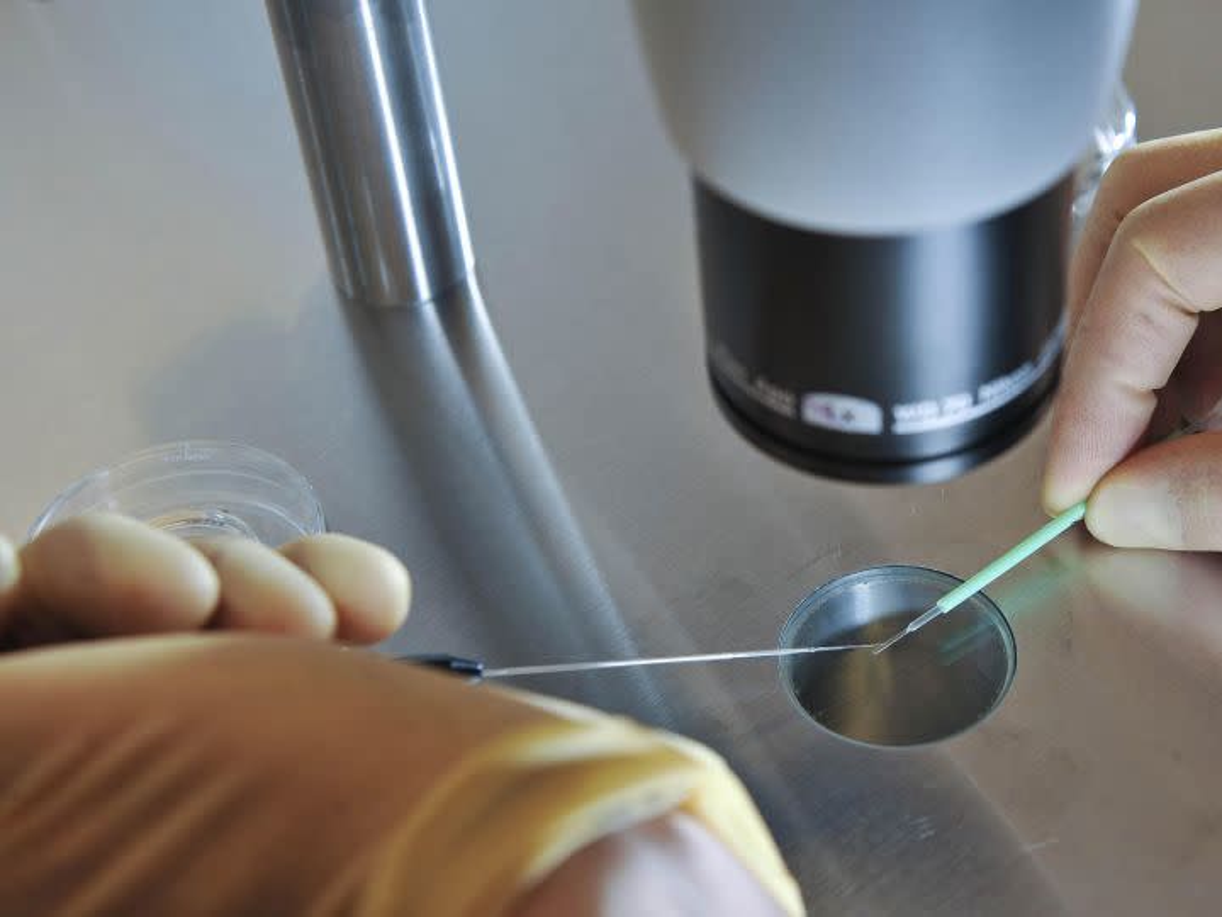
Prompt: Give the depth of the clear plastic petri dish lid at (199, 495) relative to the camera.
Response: Approximately 542 millimeters

